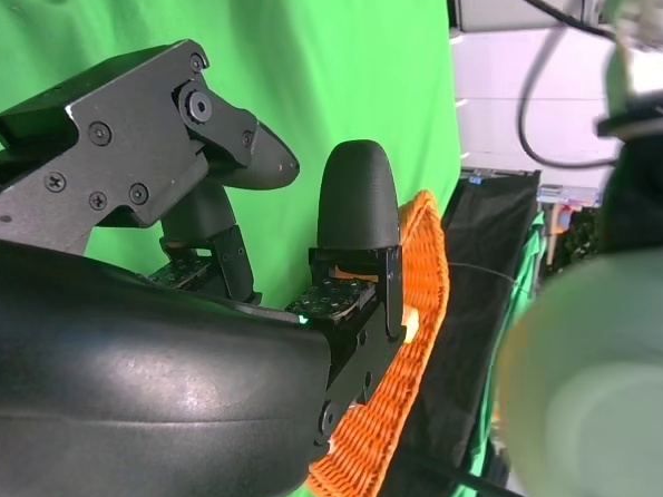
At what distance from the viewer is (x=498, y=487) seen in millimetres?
789

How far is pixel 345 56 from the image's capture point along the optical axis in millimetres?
424

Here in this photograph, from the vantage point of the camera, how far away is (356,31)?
0.433 metres

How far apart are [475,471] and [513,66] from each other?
2238 mm

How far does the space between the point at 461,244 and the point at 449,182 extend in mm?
433

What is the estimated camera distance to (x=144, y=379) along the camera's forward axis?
0.071 meters

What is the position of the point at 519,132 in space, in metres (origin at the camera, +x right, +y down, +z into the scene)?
(1.178, -0.729, 2.671)

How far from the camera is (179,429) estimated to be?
76 mm

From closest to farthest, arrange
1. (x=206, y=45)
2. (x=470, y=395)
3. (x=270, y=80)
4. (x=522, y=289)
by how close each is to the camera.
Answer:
(x=206, y=45) → (x=270, y=80) → (x=470, y=395) → (x=522, y=289)

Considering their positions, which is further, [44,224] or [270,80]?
[270,80]

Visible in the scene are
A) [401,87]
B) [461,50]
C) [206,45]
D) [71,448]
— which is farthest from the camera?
[461,50]

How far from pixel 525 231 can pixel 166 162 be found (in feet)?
3.844

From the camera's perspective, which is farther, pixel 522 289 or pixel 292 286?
pixel 522 289

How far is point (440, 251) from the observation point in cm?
50.4

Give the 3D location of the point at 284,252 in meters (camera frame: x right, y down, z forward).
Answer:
(-0.041, 0.003, 0.382)

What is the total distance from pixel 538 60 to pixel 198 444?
2726 millimetres

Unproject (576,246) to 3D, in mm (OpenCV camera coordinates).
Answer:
(2670, -18, 4661)

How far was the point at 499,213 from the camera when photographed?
1.195 meters

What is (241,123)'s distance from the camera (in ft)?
0.399

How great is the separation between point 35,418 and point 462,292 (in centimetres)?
108.2

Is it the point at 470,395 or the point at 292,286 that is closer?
the point at 292,286

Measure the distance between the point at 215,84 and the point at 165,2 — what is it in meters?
0.055

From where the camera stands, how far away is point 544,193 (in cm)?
126.9
